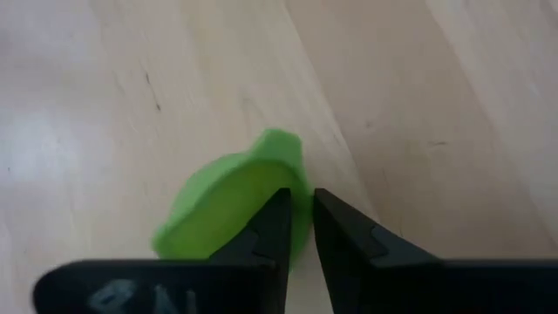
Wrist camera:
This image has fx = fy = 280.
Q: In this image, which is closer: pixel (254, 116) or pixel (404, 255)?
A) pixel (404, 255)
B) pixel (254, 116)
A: A) pixel (404, 255)
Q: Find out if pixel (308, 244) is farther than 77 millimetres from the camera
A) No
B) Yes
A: B) Yes
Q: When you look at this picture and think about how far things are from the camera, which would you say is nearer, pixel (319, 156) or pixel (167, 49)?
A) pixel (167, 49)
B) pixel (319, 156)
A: B) pixel (319, 156)
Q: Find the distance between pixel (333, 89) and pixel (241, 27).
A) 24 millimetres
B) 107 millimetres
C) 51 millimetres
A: C) 51 millimetres
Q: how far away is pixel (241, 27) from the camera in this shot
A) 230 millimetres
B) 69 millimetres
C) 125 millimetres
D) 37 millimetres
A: C) 125 millimetres
